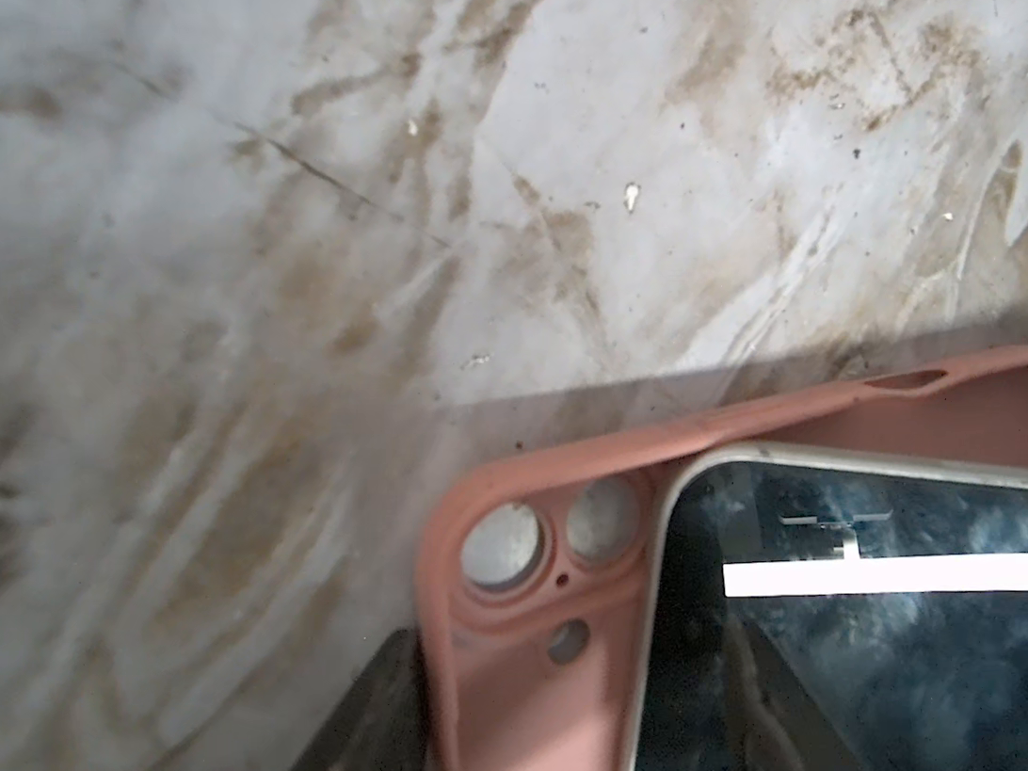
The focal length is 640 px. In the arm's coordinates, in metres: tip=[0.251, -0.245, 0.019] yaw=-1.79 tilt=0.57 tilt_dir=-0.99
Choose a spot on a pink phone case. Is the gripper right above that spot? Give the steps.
Pink phone case: at (527, 716)
Going straight down, the gripper lands at: (556, 646)
Offset right in the image ≈ -0.004 m
Offset up in the image ≈ -0.009 m
Image right, in the arm's axes = (cos(yaw), sin(yaw)) = (cos(-1.79), sin(-1.79)) = (-0.217, -0.976)
Image up, in the arm's axes = (-sin(yaw), cos(yaw)) = (0.976, -0.217)
Move = offset right × image right + offset up × image up = -0.004 × (-0.217, -0.976) + (-0.009) × (0.976, -0.217) = (-0.008, 0.006) m
New position = tip + move = (0.251, -0.245) + (-0.008, 0.006) = (0.243, -0.239) m
Distance to move = √((-0.008)² + 0.006²) = 0.010 m
Lined up (within 0.02 m)? 0.010 < 0.02, so yes
